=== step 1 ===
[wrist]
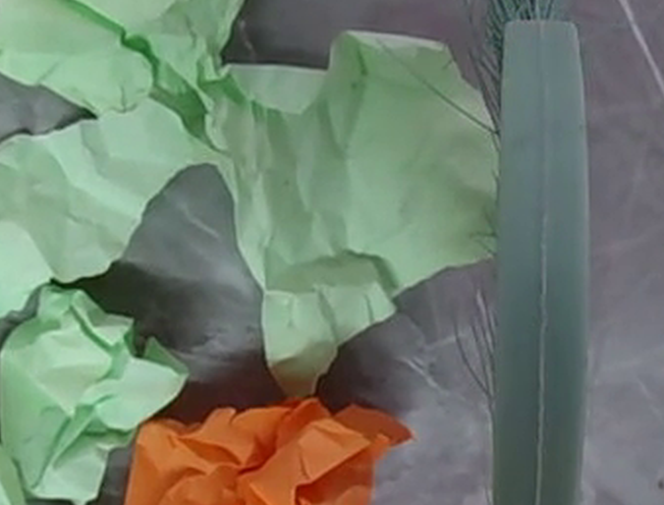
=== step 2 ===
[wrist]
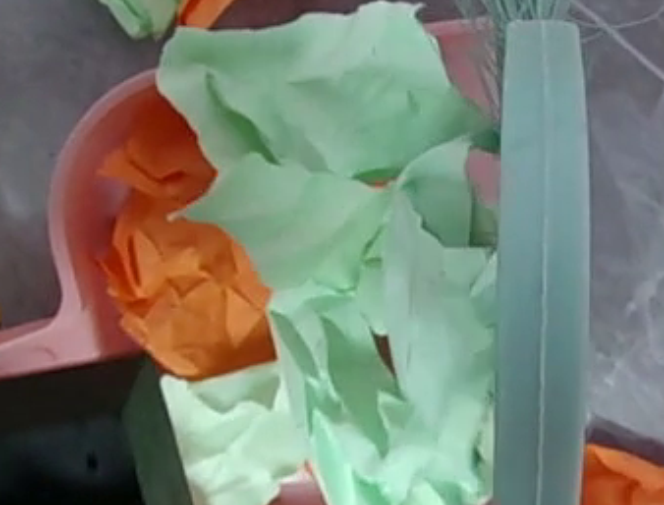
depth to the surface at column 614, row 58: 229 mm.
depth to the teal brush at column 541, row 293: 75 mm.
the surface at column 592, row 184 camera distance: 235 mm.
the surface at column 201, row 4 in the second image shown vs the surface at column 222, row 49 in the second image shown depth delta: 32 mm.
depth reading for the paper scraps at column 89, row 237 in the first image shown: 183 mm.
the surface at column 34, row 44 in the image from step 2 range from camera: 227 mm.
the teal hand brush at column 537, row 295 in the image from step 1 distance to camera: 76 mm.
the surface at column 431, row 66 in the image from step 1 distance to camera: 219 mm.
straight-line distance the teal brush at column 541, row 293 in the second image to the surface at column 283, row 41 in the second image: 121 mm.
